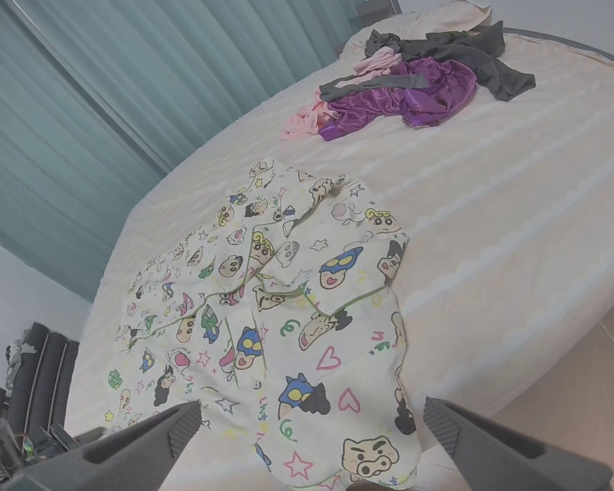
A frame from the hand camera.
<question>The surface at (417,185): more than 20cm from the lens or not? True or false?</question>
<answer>True</answer>
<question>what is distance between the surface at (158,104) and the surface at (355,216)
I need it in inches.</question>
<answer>~64.0in</answer>
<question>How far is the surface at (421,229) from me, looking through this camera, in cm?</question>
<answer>~25.5cm</answer>
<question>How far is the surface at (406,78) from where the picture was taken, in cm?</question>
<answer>~45.8cm</answer>
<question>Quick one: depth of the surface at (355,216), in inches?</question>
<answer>~12.2in</answer>
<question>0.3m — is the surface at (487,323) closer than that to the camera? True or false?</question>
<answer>True</answer>
